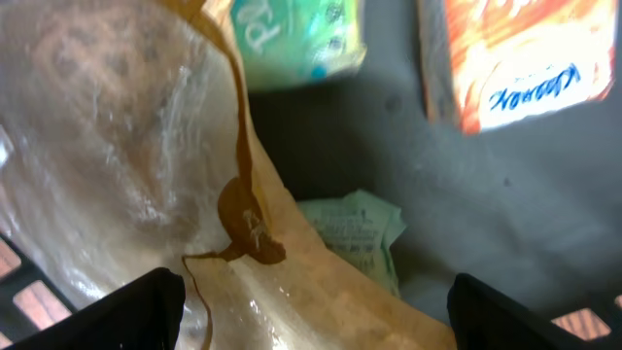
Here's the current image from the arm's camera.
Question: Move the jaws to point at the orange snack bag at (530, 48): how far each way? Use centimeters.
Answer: Right: 6.9 cm, then up: 6.5 cm

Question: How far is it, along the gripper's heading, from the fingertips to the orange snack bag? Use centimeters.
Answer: 3.4 cm

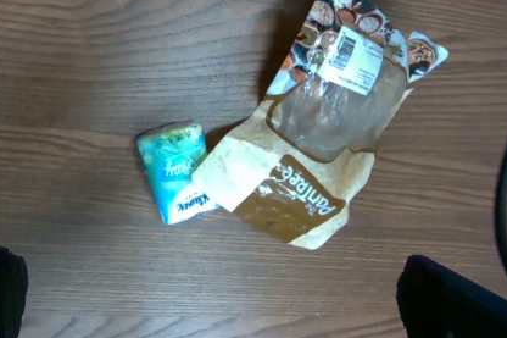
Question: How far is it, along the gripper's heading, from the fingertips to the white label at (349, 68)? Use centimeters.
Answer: 21.6 cm

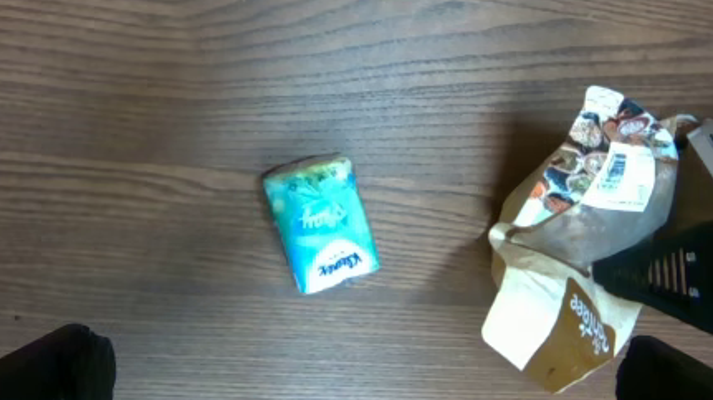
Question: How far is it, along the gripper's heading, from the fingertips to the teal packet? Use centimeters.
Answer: 20.1 cm

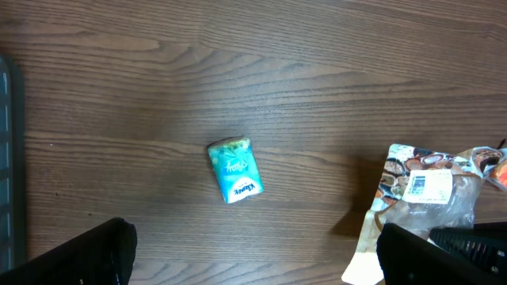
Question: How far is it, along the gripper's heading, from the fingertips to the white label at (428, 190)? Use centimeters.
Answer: 14.8 cm

